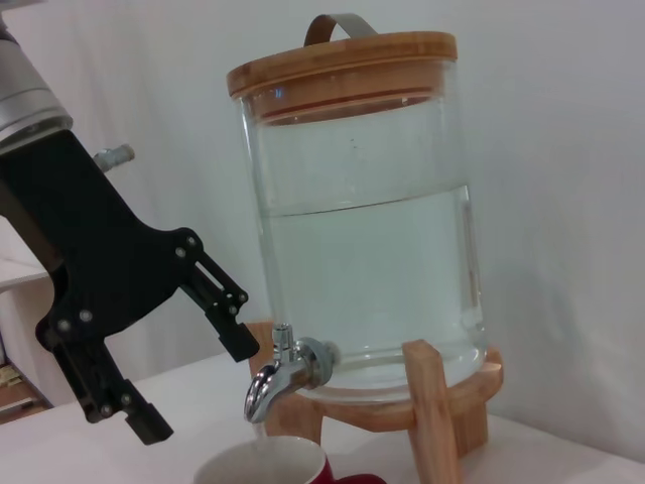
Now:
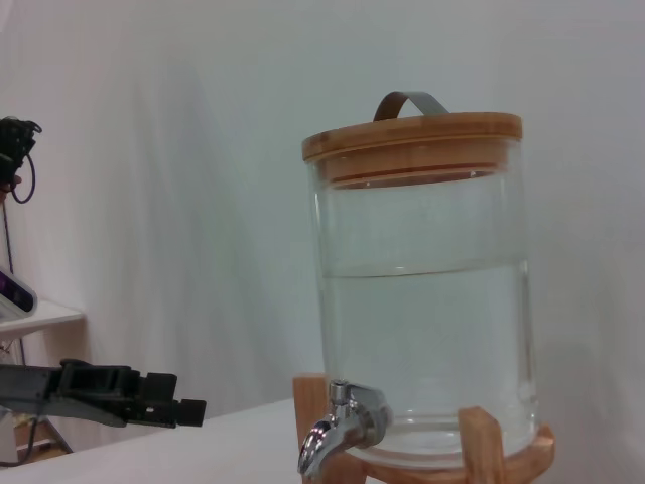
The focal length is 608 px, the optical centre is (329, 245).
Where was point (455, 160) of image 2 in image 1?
[385, 87]
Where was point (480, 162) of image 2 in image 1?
[414, 87]
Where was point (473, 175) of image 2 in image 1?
[405, 102]
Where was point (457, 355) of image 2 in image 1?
[399, 289]
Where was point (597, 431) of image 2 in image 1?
[549, 352]
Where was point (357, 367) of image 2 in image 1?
[300, 309]
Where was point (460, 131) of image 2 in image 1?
[388, 54]
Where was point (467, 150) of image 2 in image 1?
[398, 75]
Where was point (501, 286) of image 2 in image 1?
[441, 216]
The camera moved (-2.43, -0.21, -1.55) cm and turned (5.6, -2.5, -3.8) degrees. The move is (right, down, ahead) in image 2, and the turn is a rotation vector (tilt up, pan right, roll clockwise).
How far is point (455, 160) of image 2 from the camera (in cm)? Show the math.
In image 1: (385, 87)
Lens distortion: small
With the camera's turn undone = (385, 87) rotated by (-5.6, 2.5, 3.8) degrees = (419, 153)
Parallax in x = 419 - 455 = -36 px
Pixels from centre = 419 - 329 = 90 px
Depth = (focal length * move right - pixels from centre * move ahead) / parallax = (608 * (-2.43) - 90 * (-1.55)) / (-36) = (-1477.44 - (-139.5)) / (-36) = -1337.94 / (-36) = 37.2 cm
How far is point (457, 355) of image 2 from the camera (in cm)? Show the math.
In image 1: (399, 289)
Lens distortion: small
With the camera's turn undone = (399, 289) rotated by (-5.6, 2.5, 3.8) degrees = (422, 355)
Parallax in x = 422 - 457 = -35 px
Pixels from centre = 422 - 329 = 93 px
Depth = (focal length * move right - pixels from centre * move ahead) / parallax = (608 * (-2.43) - 93 * (-1.55)) / (-35) = (-1477.44 - (-144.15)) / (-35) = -1333.29 / (-35) = 38.1 cm
